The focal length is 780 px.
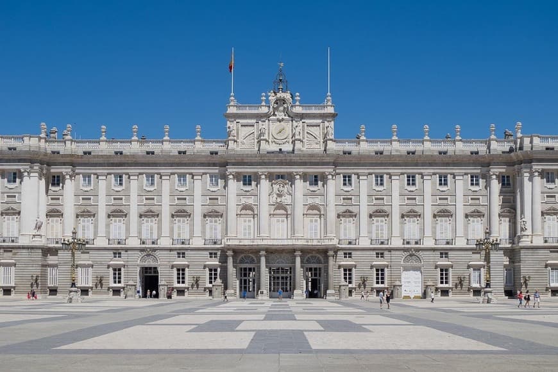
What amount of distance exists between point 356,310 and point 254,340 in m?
25.8

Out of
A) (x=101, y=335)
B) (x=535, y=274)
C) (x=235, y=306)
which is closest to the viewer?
(x=101, y=335)

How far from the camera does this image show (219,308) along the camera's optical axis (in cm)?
5372

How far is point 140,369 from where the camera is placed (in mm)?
19703

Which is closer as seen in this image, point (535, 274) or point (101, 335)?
point (101, 335)

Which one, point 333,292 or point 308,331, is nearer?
point 308,331

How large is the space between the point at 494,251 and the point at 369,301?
1503cm

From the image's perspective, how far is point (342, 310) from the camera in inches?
1980

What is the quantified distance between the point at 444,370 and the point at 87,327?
18.5m

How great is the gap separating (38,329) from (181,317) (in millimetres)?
11311

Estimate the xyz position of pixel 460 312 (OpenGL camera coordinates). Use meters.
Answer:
(11.25, -7.87, -48.31)

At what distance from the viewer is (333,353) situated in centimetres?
2312

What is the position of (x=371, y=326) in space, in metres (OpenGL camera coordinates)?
(4.09, -6.19, -34.34)

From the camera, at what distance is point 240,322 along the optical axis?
36.9 m

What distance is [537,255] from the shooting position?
79.4 m

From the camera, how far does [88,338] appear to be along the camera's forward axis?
91.2ft

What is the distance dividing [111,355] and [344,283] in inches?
2240

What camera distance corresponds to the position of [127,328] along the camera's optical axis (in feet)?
107

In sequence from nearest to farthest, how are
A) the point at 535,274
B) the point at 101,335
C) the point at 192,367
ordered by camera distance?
the point at 192,367 → the point at 101,335 → the point at 535,274

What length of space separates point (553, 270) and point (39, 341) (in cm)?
6426

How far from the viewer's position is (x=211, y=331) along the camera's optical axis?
3077cm

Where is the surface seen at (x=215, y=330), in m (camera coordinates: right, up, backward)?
(-2.55, -5.85, -31.45)

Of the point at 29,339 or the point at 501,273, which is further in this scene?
the point at 501,273
